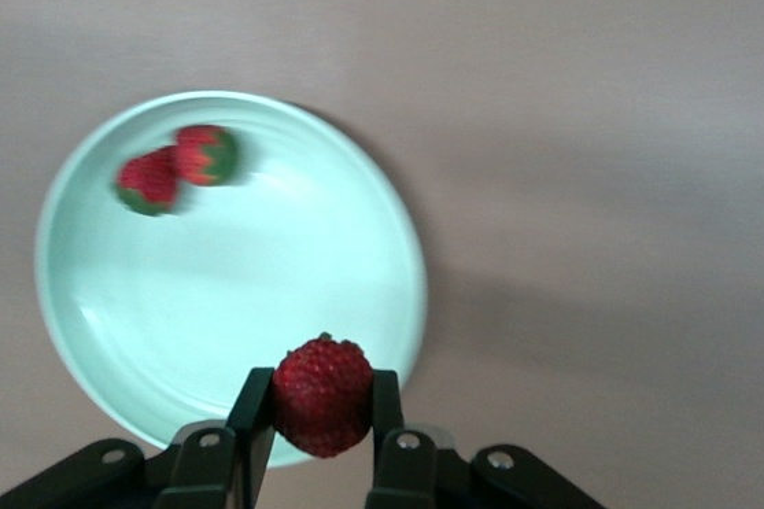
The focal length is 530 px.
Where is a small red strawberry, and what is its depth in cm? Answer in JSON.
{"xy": [321, 383], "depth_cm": 14.1}
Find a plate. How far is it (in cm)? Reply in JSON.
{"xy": [163, 308], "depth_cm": 29.5}
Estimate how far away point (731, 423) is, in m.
0.279
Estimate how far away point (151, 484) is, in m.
0.108
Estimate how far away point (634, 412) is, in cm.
28.3
